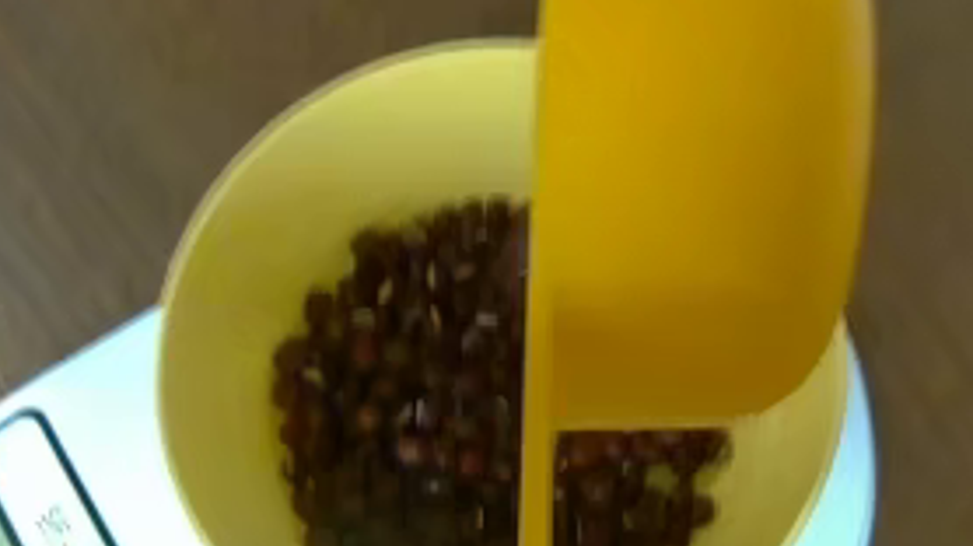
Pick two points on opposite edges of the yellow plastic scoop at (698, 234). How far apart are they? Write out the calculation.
Physical size ≈ 3.0 cm
Edges: (534, 227), (856, 241)
Apparent size = √((856 - 534)² + (241 - 227)²) = 322 px
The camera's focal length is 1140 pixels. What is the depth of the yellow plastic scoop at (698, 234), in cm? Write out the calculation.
Distance = focal length · physical size / apparent size = 1140 · 3.0 / 322 = 10.6 cm
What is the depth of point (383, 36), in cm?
32.3
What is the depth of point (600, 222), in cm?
10.2
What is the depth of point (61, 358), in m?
0.283
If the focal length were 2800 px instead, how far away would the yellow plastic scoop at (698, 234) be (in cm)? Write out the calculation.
Distance = focal length · physical size / apparent size = 2800 · 3.0 / 322 = 26.1 cm
